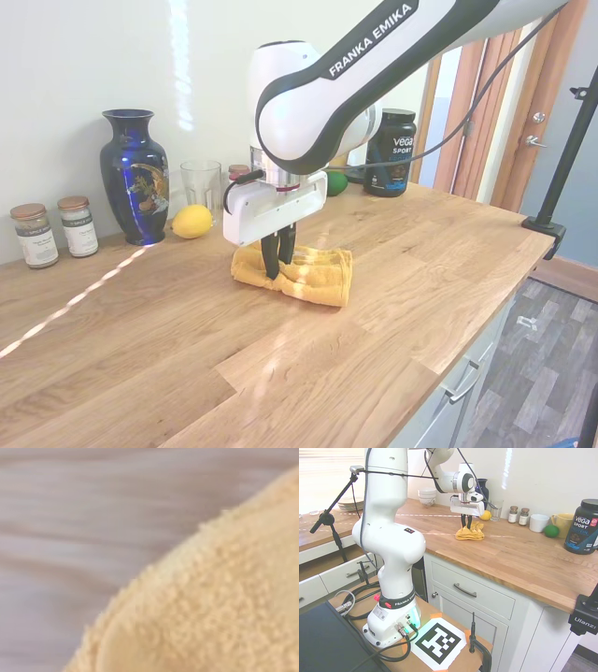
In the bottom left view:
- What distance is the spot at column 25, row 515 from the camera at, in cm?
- Close to 18.1 centimetres.
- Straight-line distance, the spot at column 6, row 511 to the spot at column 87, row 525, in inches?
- Somewhere around 0.9 inches.
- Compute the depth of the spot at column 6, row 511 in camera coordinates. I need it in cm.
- Its depth is about 18.1 centimetres.
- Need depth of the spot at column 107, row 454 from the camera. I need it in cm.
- Maybe 17.7 centimetres.
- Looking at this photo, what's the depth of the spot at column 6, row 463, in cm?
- The camera is 17.8 centimetres from the spot at column 6, row 463.
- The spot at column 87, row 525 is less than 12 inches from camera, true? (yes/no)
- yes
